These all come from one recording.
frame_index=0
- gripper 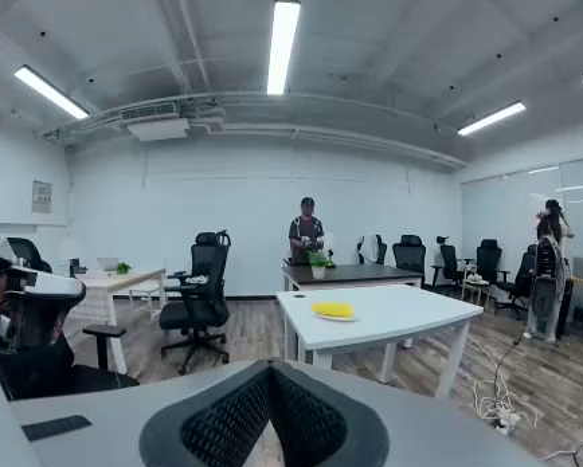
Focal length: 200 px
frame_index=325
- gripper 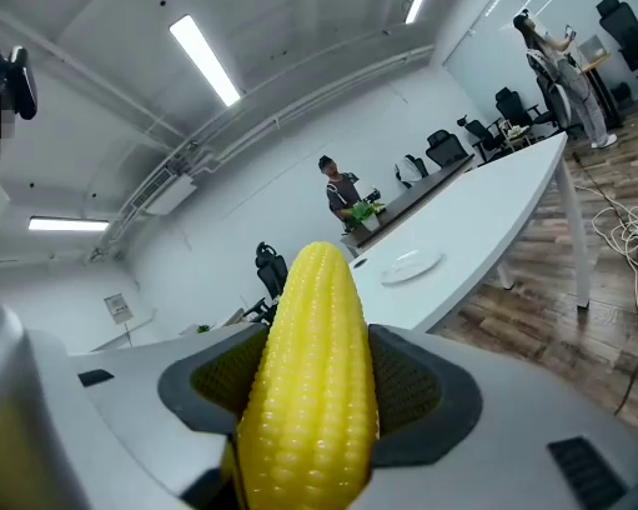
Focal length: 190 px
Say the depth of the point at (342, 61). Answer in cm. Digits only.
249
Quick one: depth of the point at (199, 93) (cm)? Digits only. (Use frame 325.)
193
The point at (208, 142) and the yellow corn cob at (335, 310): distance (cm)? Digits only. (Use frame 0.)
373
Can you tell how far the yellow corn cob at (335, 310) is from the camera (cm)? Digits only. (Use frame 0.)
75
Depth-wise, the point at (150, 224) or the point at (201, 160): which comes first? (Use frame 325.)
point at (201, 160)
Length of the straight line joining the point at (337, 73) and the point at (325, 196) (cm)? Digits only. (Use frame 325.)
243
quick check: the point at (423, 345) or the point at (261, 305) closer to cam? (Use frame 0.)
point at (423, 345)
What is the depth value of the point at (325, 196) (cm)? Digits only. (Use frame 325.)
311
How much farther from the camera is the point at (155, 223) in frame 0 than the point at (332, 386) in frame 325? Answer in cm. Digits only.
308
